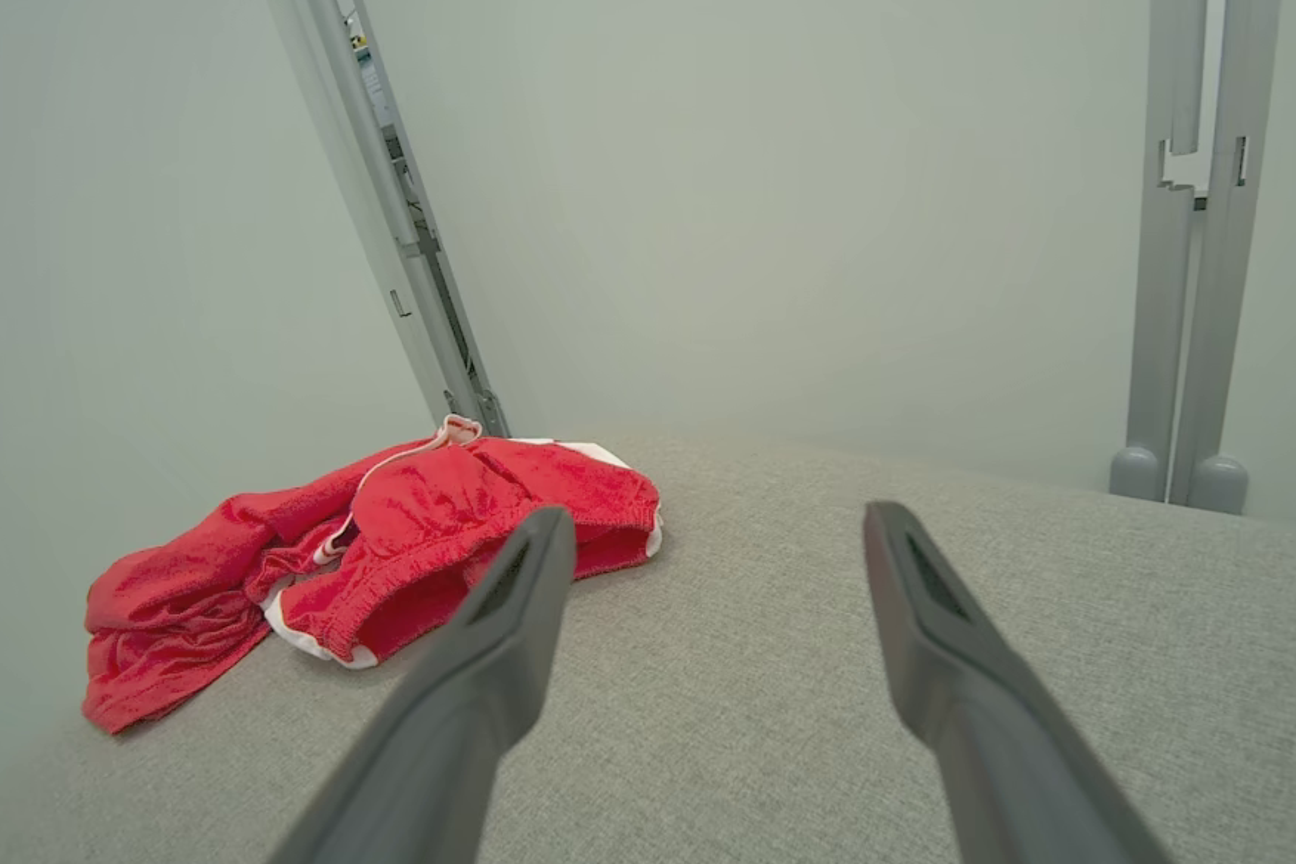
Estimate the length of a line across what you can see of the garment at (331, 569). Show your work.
Real span ≈ 33.1 cm
Opposite edges: (89, 660), (621, 462)
Apparent span = √((621 − 89)² + (660 − 462)²) = 568 px
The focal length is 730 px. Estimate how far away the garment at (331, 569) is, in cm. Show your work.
Depth = focal length × real span ÷ apparent span = 730 × 33.1 ÷ 568 = 42.5 cm
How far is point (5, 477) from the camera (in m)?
0.686
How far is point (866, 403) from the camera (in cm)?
82.7
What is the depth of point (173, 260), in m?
0.762
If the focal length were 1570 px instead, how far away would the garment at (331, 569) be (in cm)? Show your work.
Depth = focal length × real span ÷ apparent span = 1570 × 33.1 ÷ 568 = 91.5 cm
